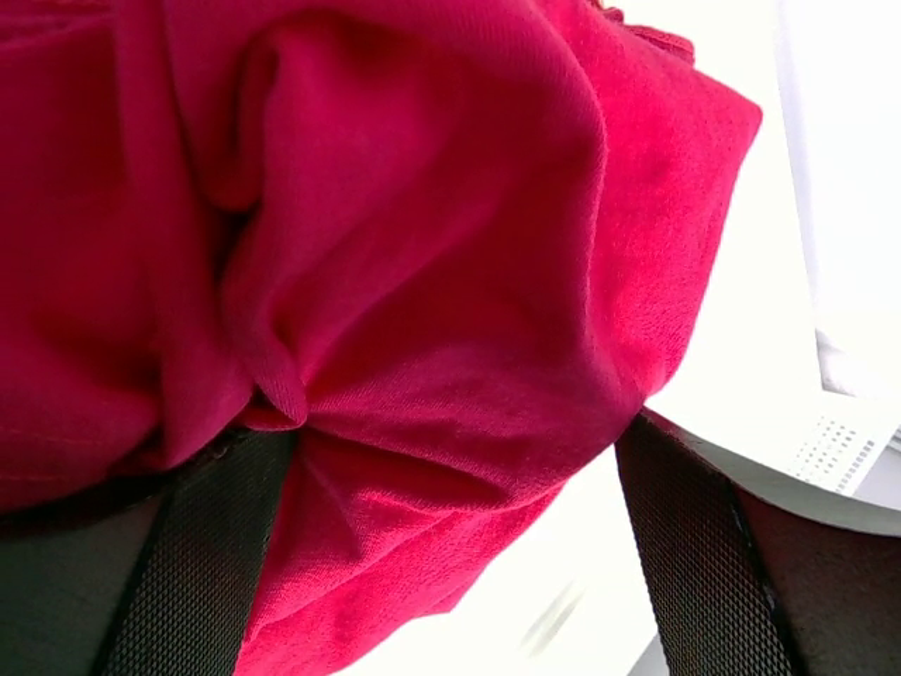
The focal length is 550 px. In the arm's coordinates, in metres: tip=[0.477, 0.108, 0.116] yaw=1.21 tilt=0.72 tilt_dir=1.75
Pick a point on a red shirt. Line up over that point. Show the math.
Red shirt: pixel (424, 282)
Where the gripper would land: (448, 407)
Gap right in the image ≈ -0.019 m
Gap up in the image ≈ 0.051 m
Image right, in the arm's axes = (cos(yaw), sin(yaw)) = (cos(1.21), sin(1.21)) = (0.353, 0.936)
Image up, in the arm's axes = (-sin(yaw), cos(yaw)) = (-0.936, 0.353)
Move = gap right * image right + gap up * image up = -0.019 * (0.353, 0.936) + 0.051 * (-0.936, 0.353) = (-0.054, 0.000) m
Target = tip + move = (0.477, 0.108) + (-0.054, 0.000) = (0.423, 0.108) m
Distance to move = sqrt((-0.054)^2 + 0.000^2) = 0.054 m
Already lined up (within 0.02 m)? 0.054 >= 0.02, so no
